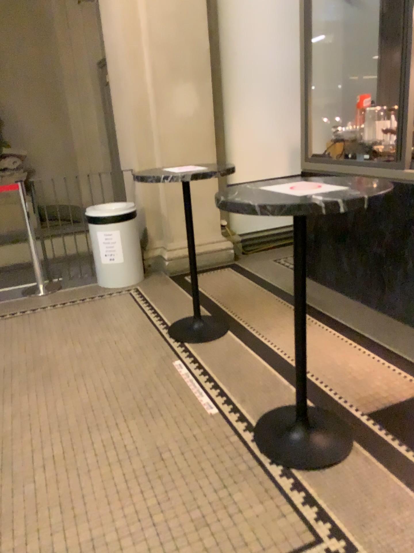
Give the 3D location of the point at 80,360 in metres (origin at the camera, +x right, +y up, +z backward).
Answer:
(-0.80, -0.57, -2.88)

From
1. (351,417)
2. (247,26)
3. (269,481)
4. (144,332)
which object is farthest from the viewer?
(247,26)

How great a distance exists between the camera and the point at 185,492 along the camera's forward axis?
5.84 ft

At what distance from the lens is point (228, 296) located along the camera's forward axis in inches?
147

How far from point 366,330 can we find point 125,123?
3.13 metres

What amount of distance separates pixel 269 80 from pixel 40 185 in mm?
2597

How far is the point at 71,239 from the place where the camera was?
4.45 metres

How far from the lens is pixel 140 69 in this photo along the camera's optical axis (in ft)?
13.2

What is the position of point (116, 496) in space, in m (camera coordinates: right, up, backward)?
(-0.35, -0.89, -1.79)

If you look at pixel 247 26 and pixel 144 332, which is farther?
pixel 247 26

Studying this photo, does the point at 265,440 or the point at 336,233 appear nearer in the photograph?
the point at 265,440

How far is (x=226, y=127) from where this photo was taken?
462 centimetres

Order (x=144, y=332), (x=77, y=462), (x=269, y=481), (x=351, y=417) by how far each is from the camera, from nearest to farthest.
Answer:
(x=269, y=481)
(x=77, y=462)
(x=351, y=417)
(x=144, y=332)

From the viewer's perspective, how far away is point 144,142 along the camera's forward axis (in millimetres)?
4312

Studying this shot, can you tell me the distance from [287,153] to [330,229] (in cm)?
167

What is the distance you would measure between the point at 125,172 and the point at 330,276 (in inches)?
96.3

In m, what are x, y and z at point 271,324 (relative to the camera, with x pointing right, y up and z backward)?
(0.46, -0.38, -3.18)

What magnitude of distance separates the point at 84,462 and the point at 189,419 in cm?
53

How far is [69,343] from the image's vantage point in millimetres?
3139

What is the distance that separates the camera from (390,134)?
341 centimetres

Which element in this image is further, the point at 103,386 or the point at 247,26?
the point at 247,26

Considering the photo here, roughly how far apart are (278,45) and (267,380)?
3610 millimetres

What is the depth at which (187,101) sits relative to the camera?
417cm
